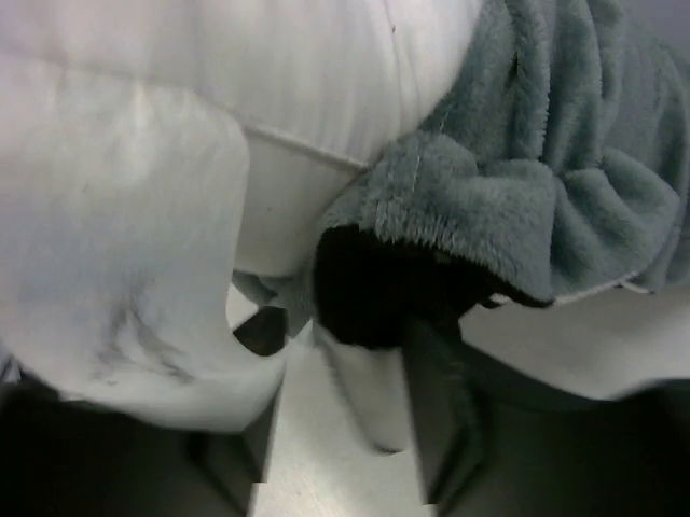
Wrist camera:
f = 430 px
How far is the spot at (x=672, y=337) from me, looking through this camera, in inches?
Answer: 15.0 inches
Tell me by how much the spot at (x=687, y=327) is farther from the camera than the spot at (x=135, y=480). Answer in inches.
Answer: 12.4 inches
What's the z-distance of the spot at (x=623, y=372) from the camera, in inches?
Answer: 14.9 inches
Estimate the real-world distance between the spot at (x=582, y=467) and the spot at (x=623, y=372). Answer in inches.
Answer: 15.6 inches
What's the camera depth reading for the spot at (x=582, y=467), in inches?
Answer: 2.3 inches
